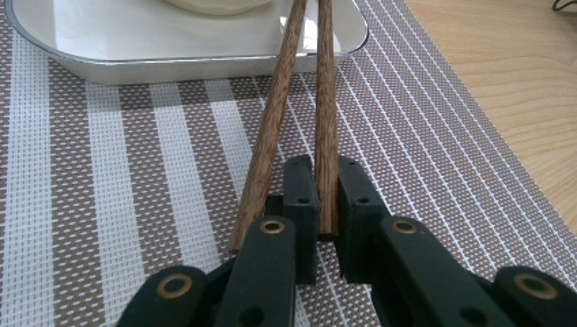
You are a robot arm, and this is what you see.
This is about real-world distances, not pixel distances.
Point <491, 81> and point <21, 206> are 0.261 m apart.
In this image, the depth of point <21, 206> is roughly 0.089 m.
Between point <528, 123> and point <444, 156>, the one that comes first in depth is point <444, 156>.
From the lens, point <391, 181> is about 0.136 m away.
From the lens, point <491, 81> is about 0.204 m away.
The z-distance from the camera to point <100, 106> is 0.112 m.
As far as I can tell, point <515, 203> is 0.152 m from the camera.
